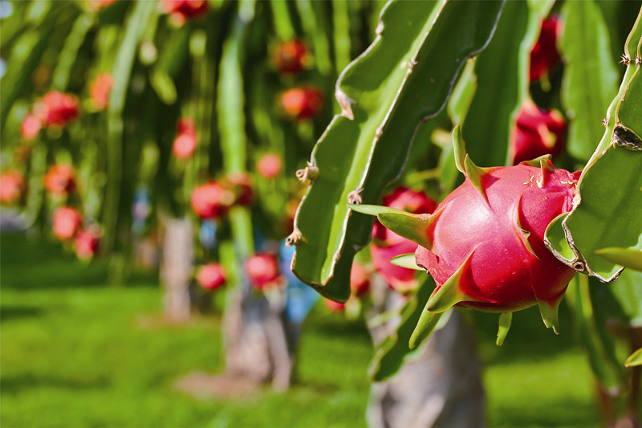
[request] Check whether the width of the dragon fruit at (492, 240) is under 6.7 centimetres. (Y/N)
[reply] N
